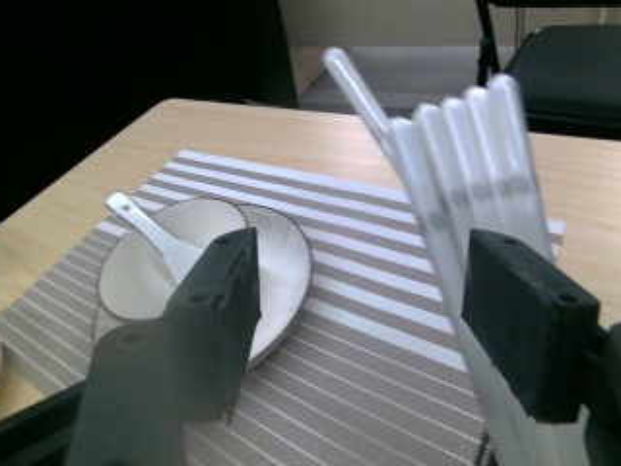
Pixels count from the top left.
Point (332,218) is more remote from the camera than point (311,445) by 0.14 m.
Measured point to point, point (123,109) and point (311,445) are 1.53 m apart.
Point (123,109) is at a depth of 1.51 m.
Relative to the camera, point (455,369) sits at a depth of 0.27 m.
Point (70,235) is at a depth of 0.49 m.
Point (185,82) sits 1.75 m from the camera.
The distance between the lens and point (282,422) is 0.27 m.
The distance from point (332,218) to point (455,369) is 0.18 m.
